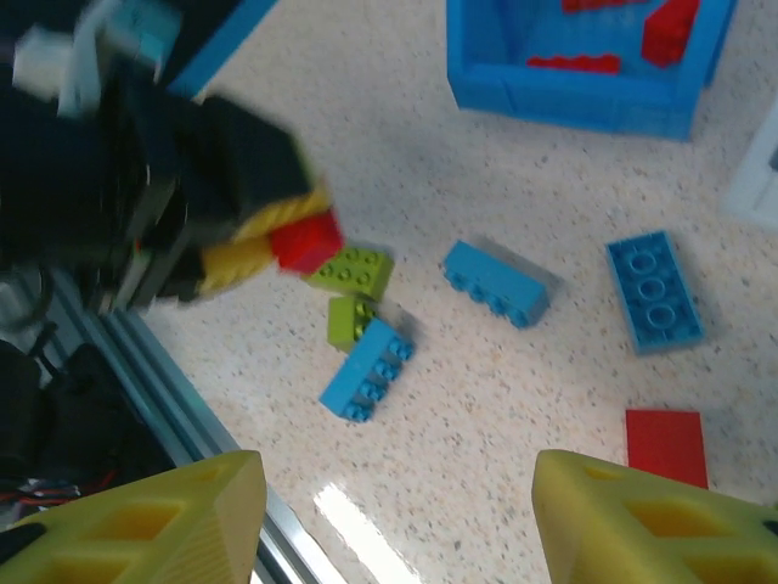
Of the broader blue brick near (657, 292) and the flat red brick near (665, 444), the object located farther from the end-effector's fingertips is the broader blue brick.
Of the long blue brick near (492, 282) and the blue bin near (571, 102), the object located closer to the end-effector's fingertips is the long blue brick.
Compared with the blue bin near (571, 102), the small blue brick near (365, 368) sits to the left in the photo.
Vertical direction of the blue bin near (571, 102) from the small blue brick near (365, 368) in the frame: up
